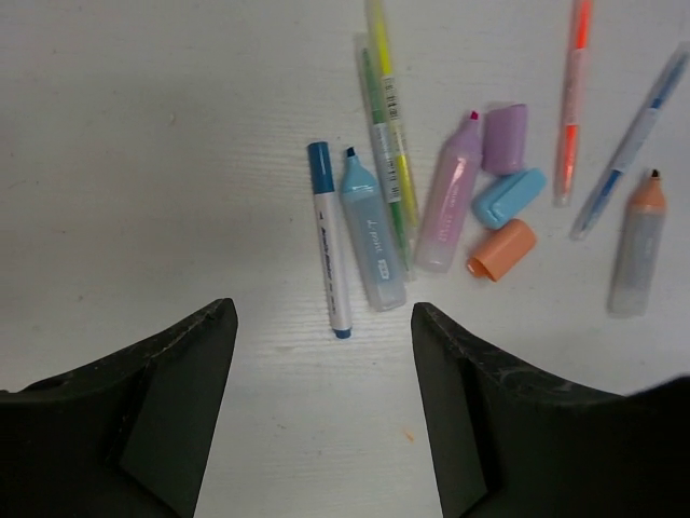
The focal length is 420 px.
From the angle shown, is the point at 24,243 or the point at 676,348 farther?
the point at 676,348

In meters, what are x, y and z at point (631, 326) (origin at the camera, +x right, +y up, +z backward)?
(0.222, -0.048, -0.316)

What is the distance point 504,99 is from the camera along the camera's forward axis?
27.5 cm

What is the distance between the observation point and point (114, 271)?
0.250 metres

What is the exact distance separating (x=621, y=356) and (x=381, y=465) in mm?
199

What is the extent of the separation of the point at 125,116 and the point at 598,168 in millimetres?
309

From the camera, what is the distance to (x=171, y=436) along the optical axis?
9.6 cm

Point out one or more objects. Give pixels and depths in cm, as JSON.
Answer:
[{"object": "orange-tipped highlighter", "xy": [633, 248], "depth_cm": 29.5}, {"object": "lilac highlighter", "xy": [447, 199], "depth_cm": 26.5}, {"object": "orange pen", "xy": [571, 103], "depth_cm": 27.6}, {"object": "purple cap", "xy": [504, 138], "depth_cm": 26.2}, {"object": "light blue highlighter", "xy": [370, 243], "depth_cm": 26.1}, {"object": "blue cap", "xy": [508, 196], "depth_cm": 26.7}]

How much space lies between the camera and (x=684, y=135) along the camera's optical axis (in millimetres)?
300

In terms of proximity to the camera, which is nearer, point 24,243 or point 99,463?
point 99,463

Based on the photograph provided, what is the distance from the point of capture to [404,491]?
0.994ft

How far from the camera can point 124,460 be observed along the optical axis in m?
0.076

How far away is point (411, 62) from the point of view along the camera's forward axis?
0.262 m

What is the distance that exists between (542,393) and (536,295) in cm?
25.4

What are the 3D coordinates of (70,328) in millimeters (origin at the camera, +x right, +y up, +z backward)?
(-159, -39, -250)

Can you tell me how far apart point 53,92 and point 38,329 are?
0.446ft

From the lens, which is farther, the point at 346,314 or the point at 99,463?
the point at 346,314

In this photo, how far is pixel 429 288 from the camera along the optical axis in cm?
28.5
